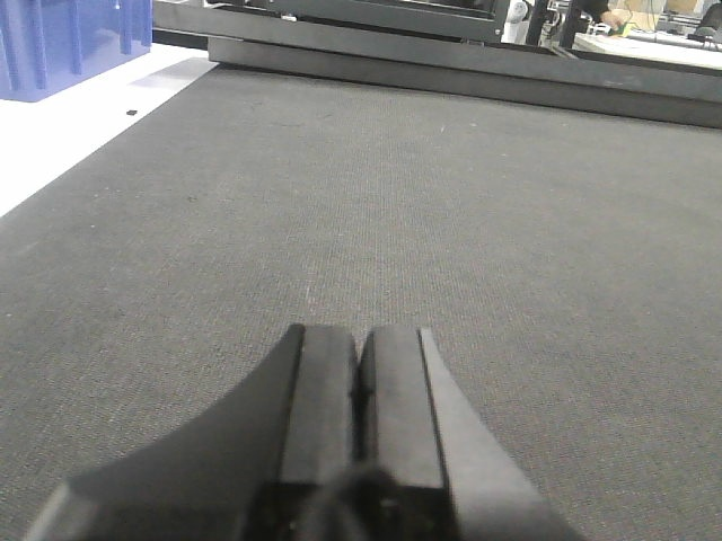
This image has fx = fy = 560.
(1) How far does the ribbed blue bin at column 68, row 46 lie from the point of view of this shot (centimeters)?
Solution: Seen from the camera, the ribbed blue bin at column 68, row 46 lies at a depth of 77.1 centimeters.
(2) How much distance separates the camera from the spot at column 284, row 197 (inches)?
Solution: The spot at column 284, row 197 has a depth from the camera of 20.0 inches.
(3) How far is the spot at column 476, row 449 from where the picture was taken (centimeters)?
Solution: Along the camera's viewing axis, the spot at column 476, row 449 is 8.4 centimeters out.
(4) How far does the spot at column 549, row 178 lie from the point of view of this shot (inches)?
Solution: In camera coordinates, the spot at column 549, row 178 has a depth of 25.0 inches.
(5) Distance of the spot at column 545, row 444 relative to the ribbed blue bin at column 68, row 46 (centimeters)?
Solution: Going straight from the ribbed blue bin at column 68, row 46 to the spot at column 545, row 444 covers 78.5 centimeters.
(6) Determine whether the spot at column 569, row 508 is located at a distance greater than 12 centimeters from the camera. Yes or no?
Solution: Yes.
